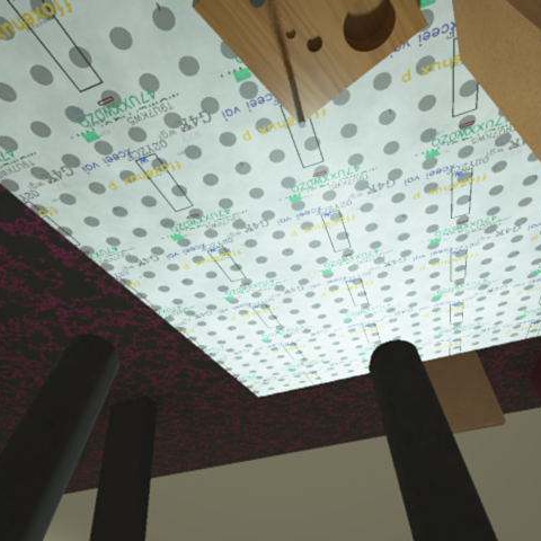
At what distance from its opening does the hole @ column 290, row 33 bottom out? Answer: ~4 millimetres.
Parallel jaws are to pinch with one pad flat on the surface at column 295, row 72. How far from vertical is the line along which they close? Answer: ~0°.
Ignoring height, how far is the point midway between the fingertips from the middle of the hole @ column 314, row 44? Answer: ~79 millimetres.
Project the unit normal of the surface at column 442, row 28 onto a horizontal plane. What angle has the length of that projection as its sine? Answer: ~0°.
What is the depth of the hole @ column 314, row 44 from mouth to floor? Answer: ~7 millimetres.
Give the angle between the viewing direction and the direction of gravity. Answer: ~53°.
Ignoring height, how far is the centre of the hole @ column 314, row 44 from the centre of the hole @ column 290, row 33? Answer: ~21 millimetres.
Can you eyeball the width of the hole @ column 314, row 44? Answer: ~13 millimetres.
